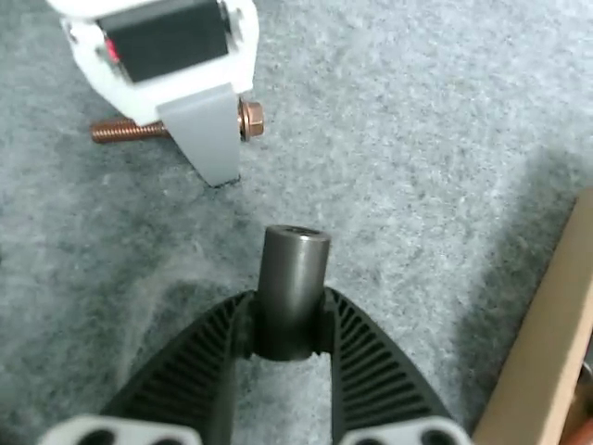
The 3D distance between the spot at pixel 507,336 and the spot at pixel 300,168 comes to 120 millimeters.
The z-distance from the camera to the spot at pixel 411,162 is 221 millimeters.
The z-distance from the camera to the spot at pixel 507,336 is 183 millimeters.
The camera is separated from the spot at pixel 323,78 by 239 millimeters.
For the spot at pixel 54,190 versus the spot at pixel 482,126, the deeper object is the spot at pixel 482,126.
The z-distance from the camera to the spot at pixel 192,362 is 92 millimeters.
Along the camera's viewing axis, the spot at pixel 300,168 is 204 millimeters out.
